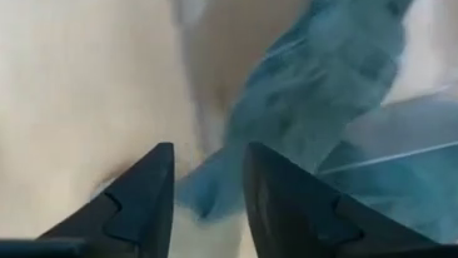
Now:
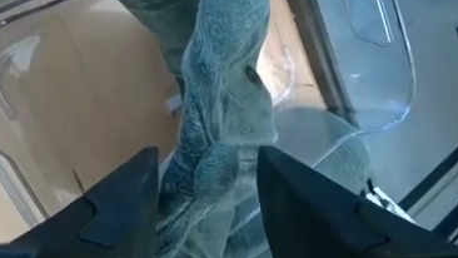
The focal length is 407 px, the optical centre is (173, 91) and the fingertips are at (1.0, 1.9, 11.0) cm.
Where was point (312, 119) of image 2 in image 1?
out of view
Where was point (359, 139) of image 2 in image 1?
out of view
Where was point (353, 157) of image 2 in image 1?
out of view
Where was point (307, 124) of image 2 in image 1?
[453, 115]
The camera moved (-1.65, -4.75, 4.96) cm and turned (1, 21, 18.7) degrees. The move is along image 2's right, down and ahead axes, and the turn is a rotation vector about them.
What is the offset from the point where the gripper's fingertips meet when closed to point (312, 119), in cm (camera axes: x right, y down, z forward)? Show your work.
Match in image 1: out of view, so can't triangulate
Depth by eye ≈ 33.7 cm
Right of the camera = (x - centre x) × depth / focal length = (312 - 173) × 33.7 / 407 = 11.5 cm
Down from the camera = (y - centre y) × depth / focal length = (119 - 91) × 33.7 / 407 = 2.3 cm
From the fingertips = (right, down, depth) - fingertips = (11.5, 2.3, 33.7) - (1.0, 1.9, 11.0) = (10.5, 0.4, 22.7) cm
If I closed now, would that point be between the fingertips? no
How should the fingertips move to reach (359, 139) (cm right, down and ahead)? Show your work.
Match in image 1: out of view, so can't triangulate
Depth by eye ≈ 33.2 cm
Right of the camera = (x - centre x) × depth / focal length = (359 - 173) × 33.2 / 407 = 15.2 cm
Down from the camera = (y - centre y) × depth / focal length = (139 - 91) × 33.2 / 407 = 3.9 cm
From the fingertips = (right, down, depth) - fingertips = (15.2, 3.9, 33.2) - (1.0, 1.9, 11.0) = (14.2, 2.0, 22.2) cm
If I closed now, would that point be between the fingertips? no
